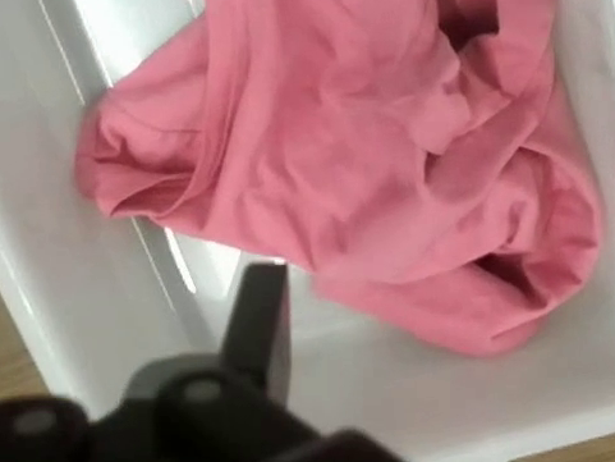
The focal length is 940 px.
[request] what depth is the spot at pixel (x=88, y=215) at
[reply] around 452 millimetres
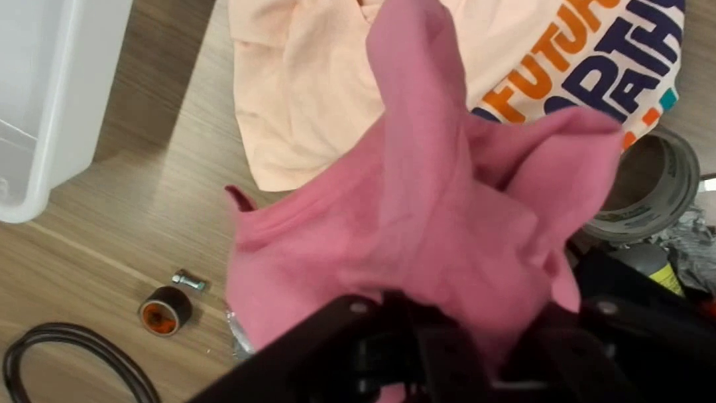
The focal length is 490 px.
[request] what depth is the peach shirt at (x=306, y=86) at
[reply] around 409 millimetres
